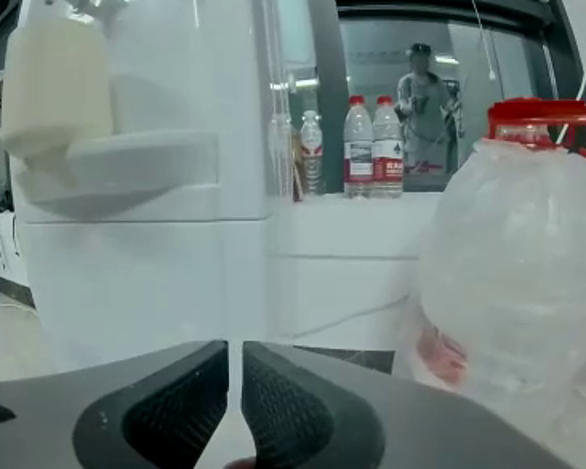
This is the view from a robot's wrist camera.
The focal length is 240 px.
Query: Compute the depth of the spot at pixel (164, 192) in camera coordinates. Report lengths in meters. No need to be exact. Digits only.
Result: 0.14
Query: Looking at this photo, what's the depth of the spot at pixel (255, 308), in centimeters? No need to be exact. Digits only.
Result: 17
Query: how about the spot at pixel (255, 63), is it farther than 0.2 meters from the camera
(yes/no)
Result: No.
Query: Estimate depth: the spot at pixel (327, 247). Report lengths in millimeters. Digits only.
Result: 448
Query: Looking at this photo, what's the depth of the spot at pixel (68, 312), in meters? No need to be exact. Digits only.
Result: 0.18
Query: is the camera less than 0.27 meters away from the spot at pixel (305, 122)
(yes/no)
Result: No.
